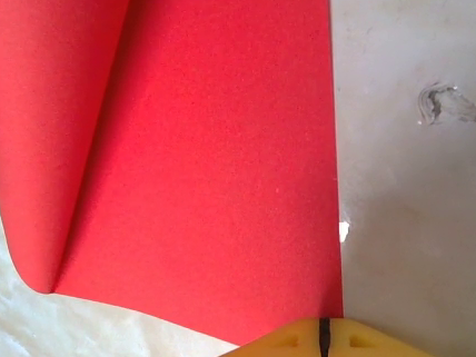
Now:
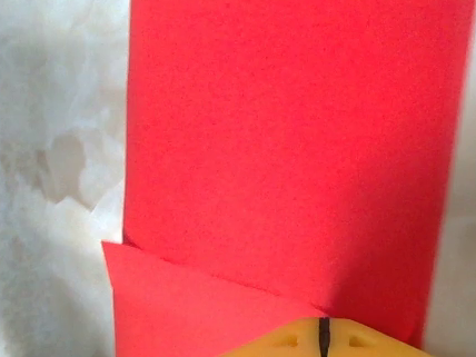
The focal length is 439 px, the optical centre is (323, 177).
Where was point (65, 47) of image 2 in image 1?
out of view
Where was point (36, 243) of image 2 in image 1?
out of view
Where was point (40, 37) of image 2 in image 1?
out of view
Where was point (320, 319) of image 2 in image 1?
on the gripper
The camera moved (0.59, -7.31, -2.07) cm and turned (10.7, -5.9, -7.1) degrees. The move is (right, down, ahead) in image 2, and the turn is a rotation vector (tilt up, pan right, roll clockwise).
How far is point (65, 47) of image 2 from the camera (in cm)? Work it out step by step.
In image 1: out of view, so can't triangulate
Depth by eye ≈ 15.3 cm
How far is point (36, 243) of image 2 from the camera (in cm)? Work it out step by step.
In image 1: out of view, so can't triangulate
Depth by eye ≈ 18.0 cm
